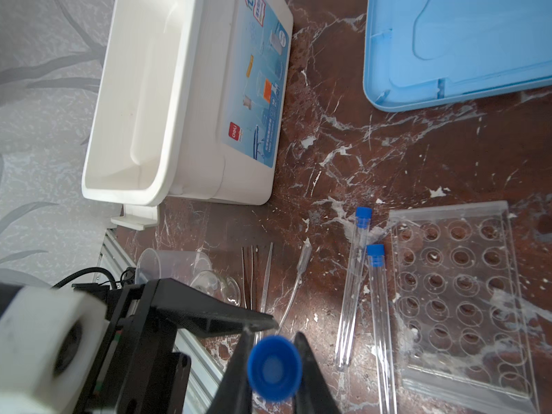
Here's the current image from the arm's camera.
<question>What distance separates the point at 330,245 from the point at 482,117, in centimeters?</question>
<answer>17.7 cm.</answer>
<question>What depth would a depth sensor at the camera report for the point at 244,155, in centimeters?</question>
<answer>27.3 cm.</answer>
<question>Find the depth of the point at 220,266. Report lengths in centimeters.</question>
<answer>38.1 cm.</answer>
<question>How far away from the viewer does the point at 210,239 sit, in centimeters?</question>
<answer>40.3 cm.</answer>
